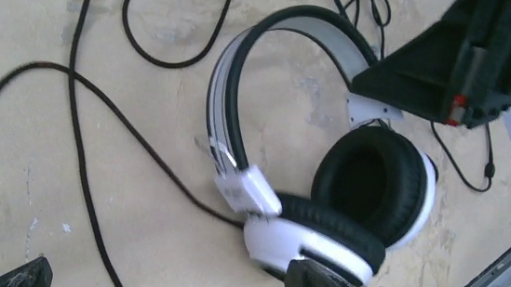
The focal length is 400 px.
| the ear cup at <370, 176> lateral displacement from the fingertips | 0.139 m right |
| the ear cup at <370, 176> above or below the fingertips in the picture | above |
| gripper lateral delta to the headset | 0.132 m right |
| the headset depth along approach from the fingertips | 0.112 m |
